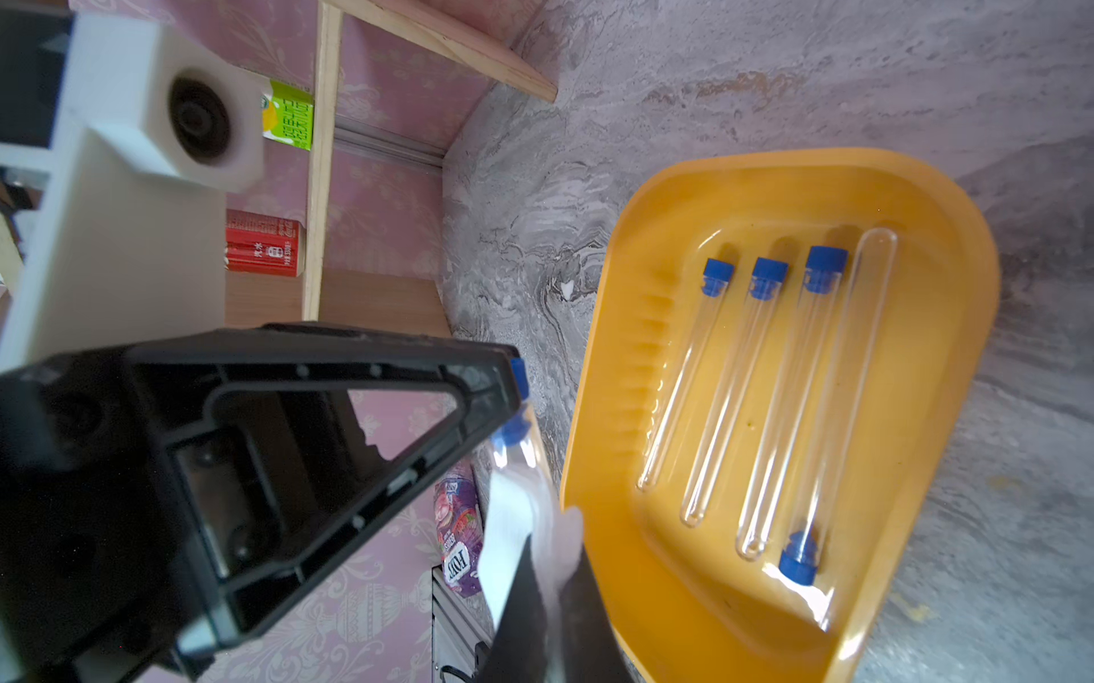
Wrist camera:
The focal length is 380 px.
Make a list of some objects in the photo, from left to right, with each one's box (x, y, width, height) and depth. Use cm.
red can: [225, 209, 79, 68]; 43.3 cm
wooden shelf: [301, 0, 42, 320]; 42.5 cm
purple snack bag: [434, 460, 49, 136]; 51.6 cm
yellow plastic tray: [562, 149, 437, 534]; 23.8 cm

